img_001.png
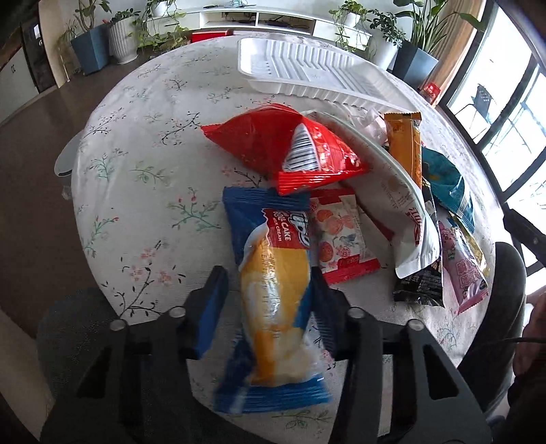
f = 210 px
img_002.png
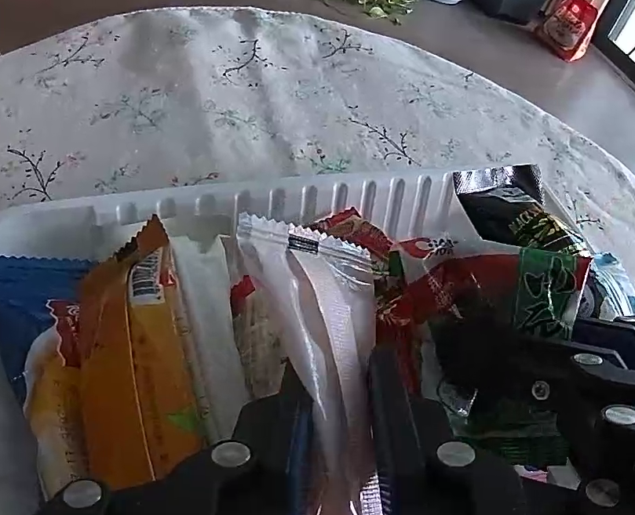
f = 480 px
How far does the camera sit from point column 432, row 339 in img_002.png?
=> 14.0 cm
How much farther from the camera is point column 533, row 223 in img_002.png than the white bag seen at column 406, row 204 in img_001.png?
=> 4.5 cm
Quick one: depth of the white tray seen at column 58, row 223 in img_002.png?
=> 15.9 cm
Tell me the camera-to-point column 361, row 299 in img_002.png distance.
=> 13.0 cm
